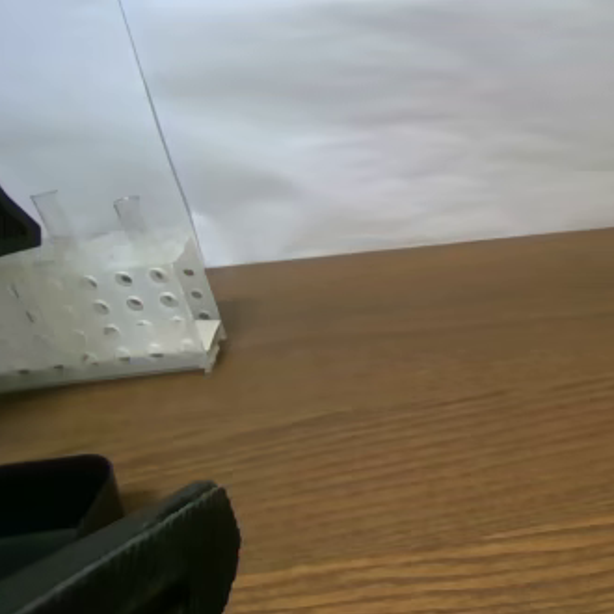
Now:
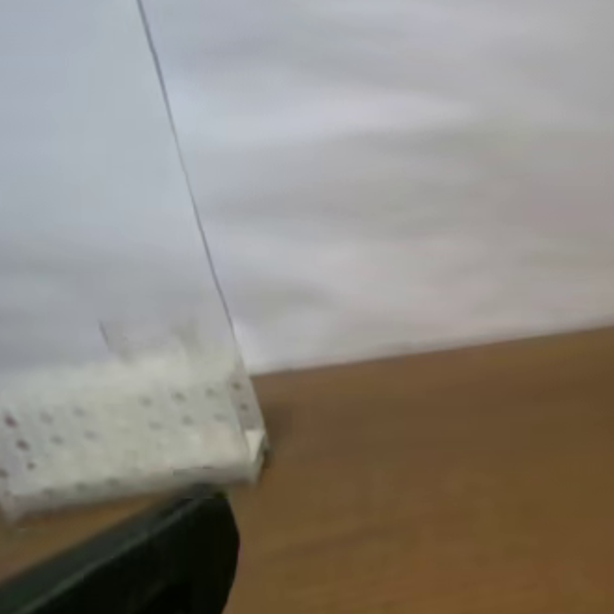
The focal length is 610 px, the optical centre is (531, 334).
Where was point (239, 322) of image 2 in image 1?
[197, 211]
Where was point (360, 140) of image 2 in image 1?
[322, 13]
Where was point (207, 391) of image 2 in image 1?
[154, 274]
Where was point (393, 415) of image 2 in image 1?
[357, 311]
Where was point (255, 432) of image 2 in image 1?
[209, 322]
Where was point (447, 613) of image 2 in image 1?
[407, 495]
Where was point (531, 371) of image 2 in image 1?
[502, 272]
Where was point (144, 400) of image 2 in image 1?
[87, 281]
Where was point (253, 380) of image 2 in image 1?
[209, 270]
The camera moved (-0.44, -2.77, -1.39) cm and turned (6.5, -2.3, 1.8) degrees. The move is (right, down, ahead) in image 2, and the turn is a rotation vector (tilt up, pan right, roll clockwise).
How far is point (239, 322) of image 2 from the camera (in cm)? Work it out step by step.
Same point in image 1: (197, 211)
Lens distortion: small
Corrected for the turn = (197, 211) rotated by (-6.5, 2.3, -1.8) degrees = (230, 293)
Disparity in y = 293 - 322 = -29 px
Pixels from centre = 293 - 334 = -41 px
Depth = (focal length × move down - pixels from centre × move ahead) / disparity = (610 × (-2.77) - (-41) × (-1.39)) / (-29) = (-1689.7 - 56.99) / (-29) = -1746.69 / (-29) = 60.2 cm
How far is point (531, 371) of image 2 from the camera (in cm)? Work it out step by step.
Same point in image 1: (502, 272)
Lens distortion: small
Corrected for the turn = (502, 272) rotated by (-6.5, 2.3, -1.8) degrees = (526, 342)
Disparity in y = 342 - 371 = -29 px
Pixels from centre = 342 - 334 = 8 px
Depth = (focal length × move down - pixels from centre × move ahead) / disparity = (610 × (-2.77) - 8 × (-1.39)) / (-29) = (-1689.7 - (-11.12)) / (-29) = -1678.58 / (-29) = 57.9 cm
